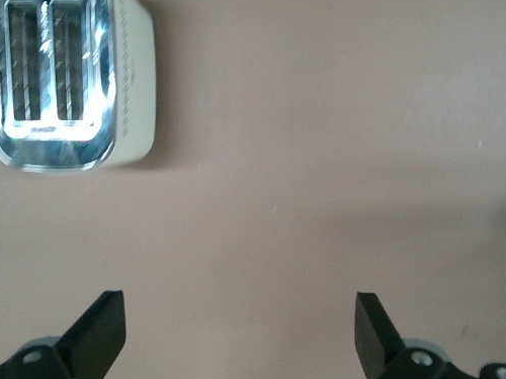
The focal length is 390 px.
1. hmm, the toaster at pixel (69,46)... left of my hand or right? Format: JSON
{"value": "left"}
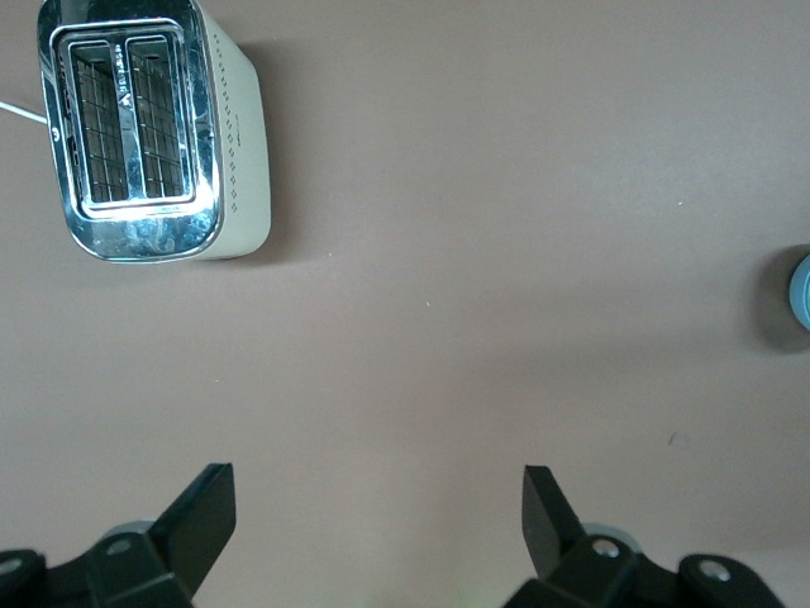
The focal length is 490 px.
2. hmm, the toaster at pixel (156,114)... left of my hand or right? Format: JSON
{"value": "left"}
